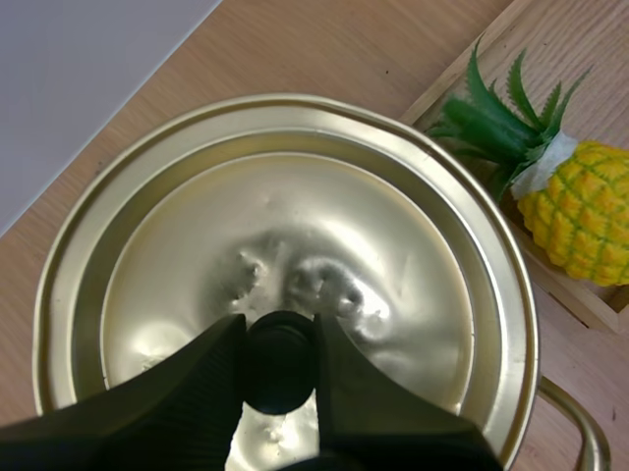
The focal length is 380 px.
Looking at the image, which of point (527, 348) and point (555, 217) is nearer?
point (527, 348)

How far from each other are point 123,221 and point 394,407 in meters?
0.115

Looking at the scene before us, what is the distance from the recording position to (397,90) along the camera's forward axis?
0.239 metres

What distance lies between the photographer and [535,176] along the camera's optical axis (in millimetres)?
176

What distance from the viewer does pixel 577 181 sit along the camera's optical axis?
0.166 metres

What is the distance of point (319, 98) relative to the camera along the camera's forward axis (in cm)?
13.0

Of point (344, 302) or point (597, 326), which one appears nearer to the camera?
point (344, 302)

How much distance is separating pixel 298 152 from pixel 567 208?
0.122 meters

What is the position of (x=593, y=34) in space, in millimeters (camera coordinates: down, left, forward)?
(-117, -159, 222)

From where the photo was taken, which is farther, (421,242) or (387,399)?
(421,242)

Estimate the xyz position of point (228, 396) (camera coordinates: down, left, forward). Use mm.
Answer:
(45, 26, 104)

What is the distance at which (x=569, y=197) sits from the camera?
0.547 ft

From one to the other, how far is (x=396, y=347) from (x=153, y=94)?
0.737 ft

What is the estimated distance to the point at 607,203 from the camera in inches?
6.30

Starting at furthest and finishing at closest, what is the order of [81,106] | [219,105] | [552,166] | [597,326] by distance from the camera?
[81,106]
[597,326]
[552,166]
[219,105]

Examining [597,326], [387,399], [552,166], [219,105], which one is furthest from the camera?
[597,326]

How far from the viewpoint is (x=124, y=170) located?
133 millimetres

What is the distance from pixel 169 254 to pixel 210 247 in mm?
16

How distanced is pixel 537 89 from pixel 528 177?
78 millimetres

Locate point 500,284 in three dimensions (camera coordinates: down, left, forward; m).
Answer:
(0.017, -0.063, 0.133)

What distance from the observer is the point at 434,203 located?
0.136 m

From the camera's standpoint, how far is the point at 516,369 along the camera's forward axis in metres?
0.132
